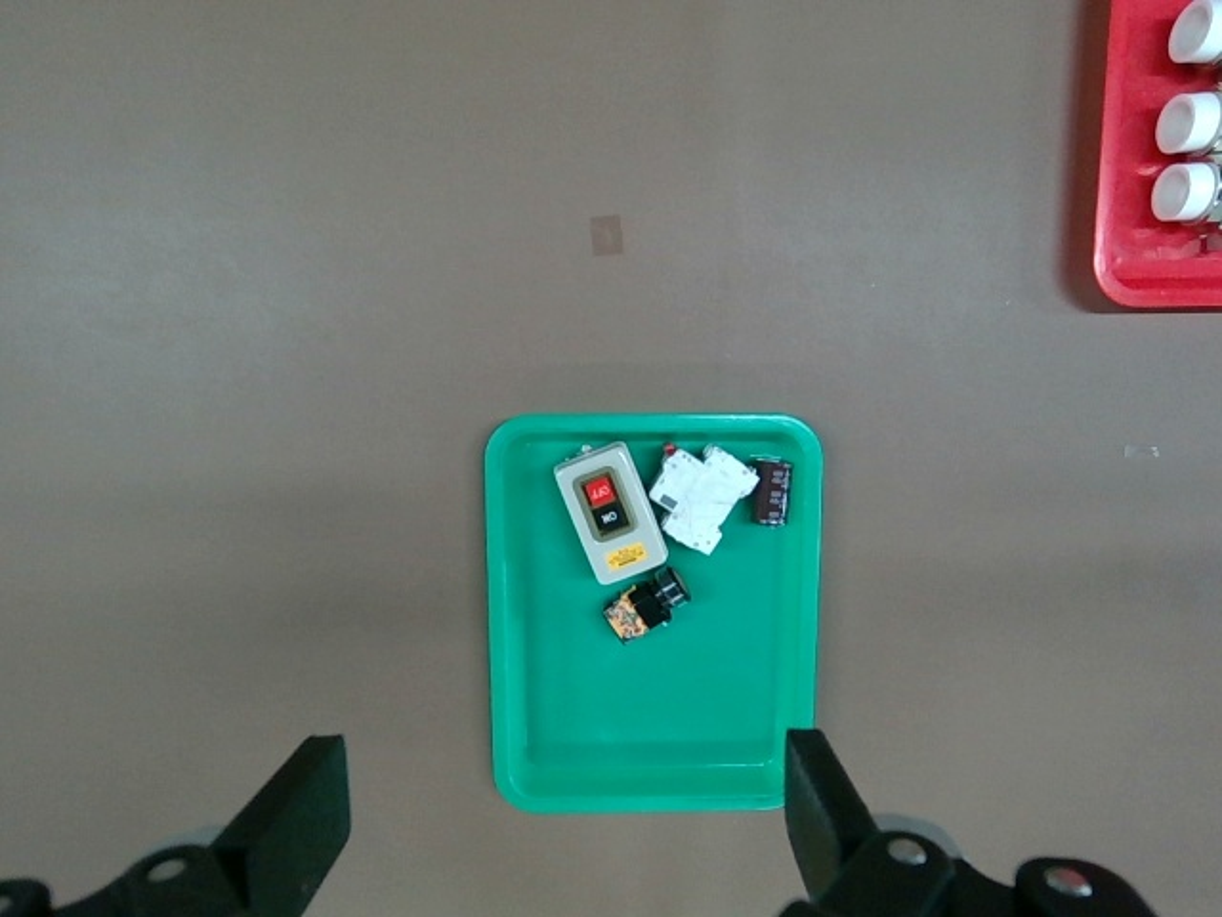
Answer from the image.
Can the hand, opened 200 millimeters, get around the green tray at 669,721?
no
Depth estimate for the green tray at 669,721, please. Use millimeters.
about 633 millimeters
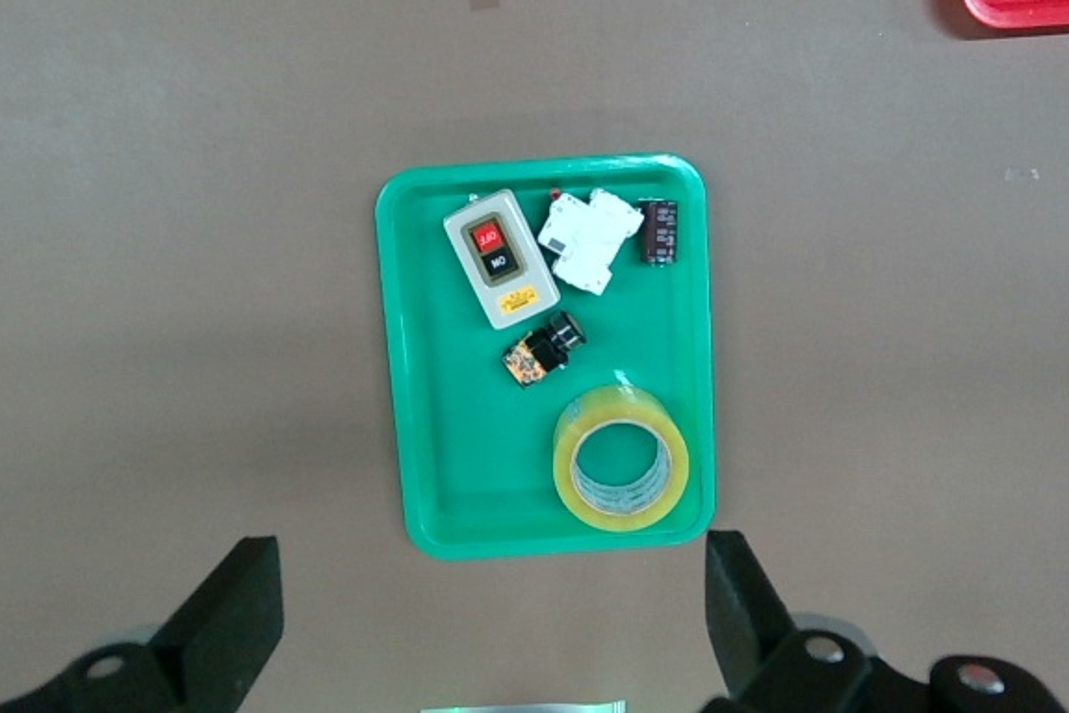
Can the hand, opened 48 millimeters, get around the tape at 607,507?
no
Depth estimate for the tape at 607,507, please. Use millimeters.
about 597 millimeters
